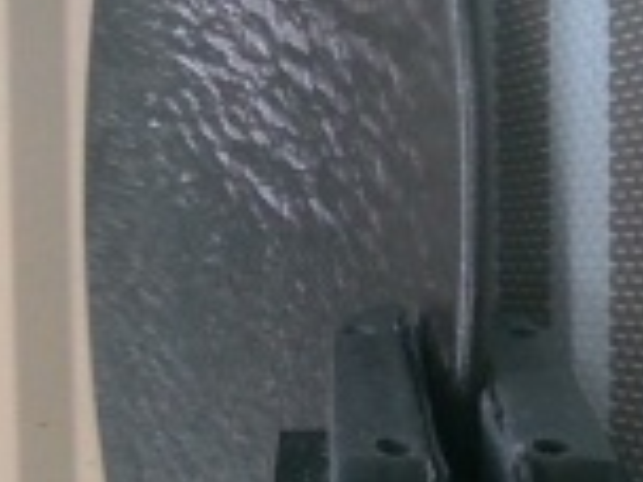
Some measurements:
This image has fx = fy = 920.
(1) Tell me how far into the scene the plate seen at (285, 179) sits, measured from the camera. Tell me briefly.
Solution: Somewhere near 17.1cm.
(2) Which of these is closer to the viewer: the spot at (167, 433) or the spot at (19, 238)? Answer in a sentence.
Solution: Pretty sure it's the spot at (167, 433).
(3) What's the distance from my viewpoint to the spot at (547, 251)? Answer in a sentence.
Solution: The spot at (547, 251) sits about 13.4cm away.
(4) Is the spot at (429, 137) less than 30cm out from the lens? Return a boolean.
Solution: true
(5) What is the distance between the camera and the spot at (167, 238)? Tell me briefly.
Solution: 22.3cm from the camera.
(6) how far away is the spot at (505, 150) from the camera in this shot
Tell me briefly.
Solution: 14.2cm or so.
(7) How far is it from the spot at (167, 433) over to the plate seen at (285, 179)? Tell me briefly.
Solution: Roughly 8.2cm.
